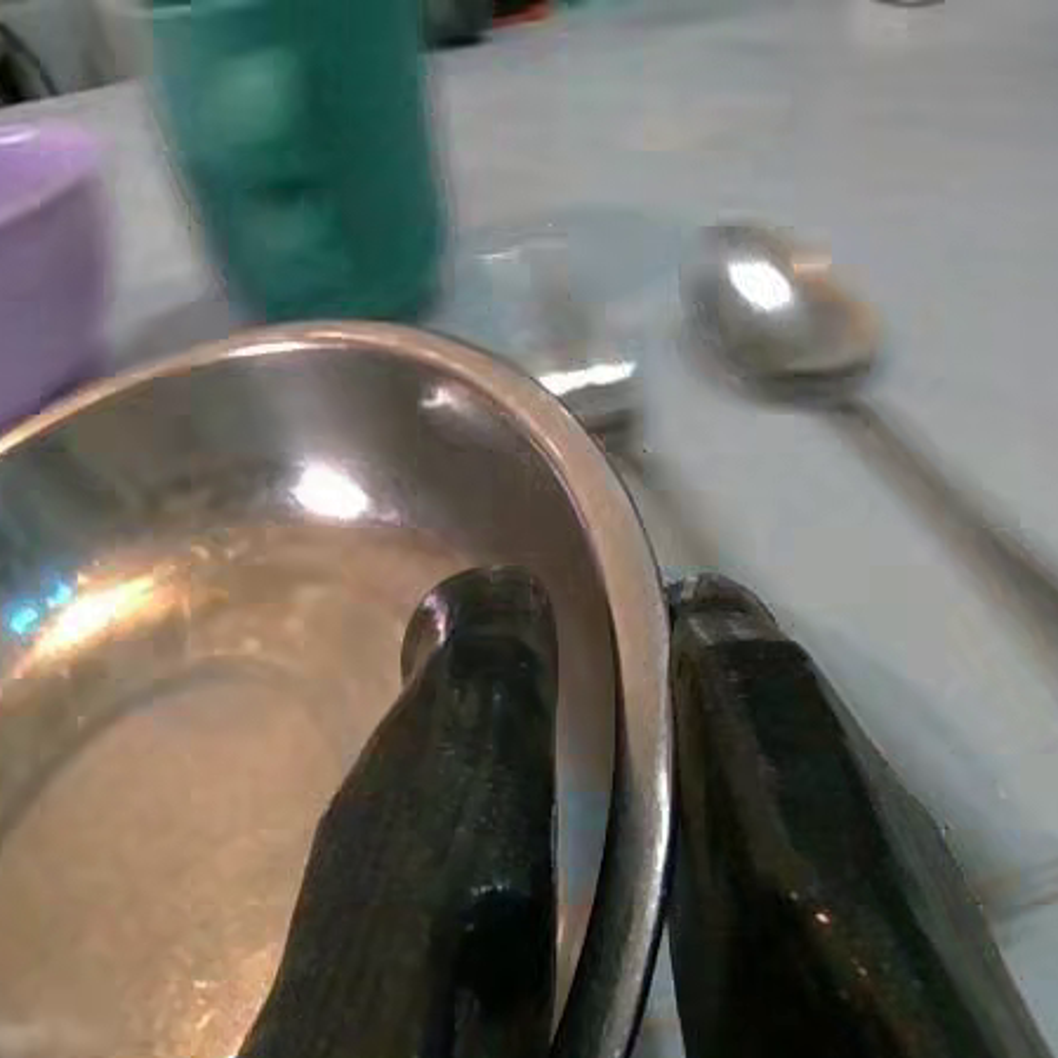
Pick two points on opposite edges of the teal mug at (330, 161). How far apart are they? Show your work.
Physical size ~ 6.7 cm
Edge pixels: (175, 161), (437, 161)
Size in the image = 437 - 175 = 262 px
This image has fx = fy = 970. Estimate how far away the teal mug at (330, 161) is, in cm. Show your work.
Depth = focal length * physical size / size in the image = 970 * 6.7 / 262 = 24.8 cm
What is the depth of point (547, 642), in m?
0.08
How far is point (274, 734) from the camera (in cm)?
14.9
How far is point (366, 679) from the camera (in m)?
0.15
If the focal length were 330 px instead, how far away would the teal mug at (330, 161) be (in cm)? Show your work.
Depth = focal length * physical size / size in the image = 330 * 6.7 / 262 = 8.4 cm
